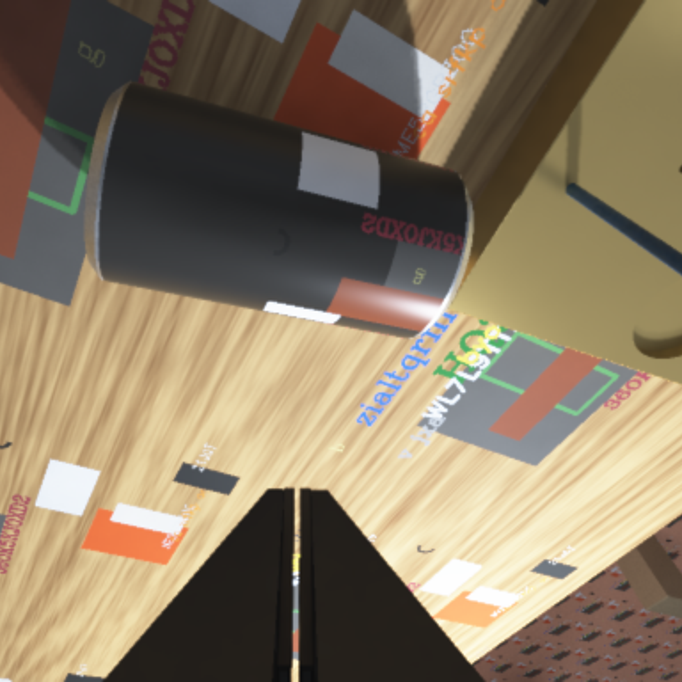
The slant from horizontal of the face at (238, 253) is 1 degree.
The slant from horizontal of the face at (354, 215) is 34 degrees.
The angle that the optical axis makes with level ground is 53 degrees.
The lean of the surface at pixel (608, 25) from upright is 0 degrees.
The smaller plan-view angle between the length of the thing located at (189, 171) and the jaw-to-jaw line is 15 degrees.
